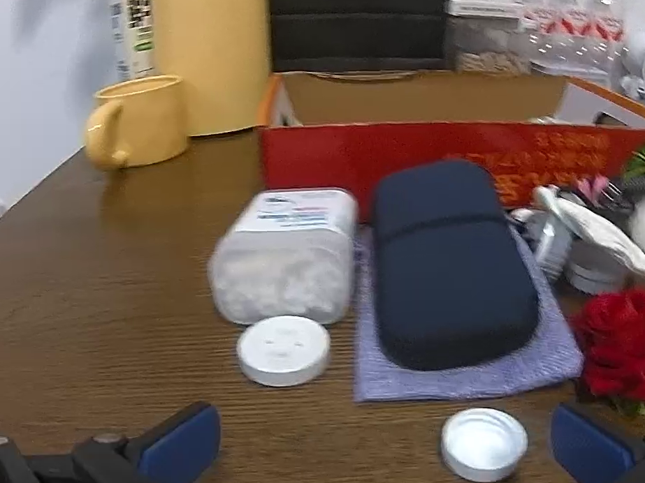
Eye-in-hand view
width (the white bottle cap at x=283, y=352):
1.6 inches.
the lilac cloth at x=551, y=358 depth from viewpoint:
8.6 inches.
the box at x=329, y=131 depth estimate:
12.3 inches.
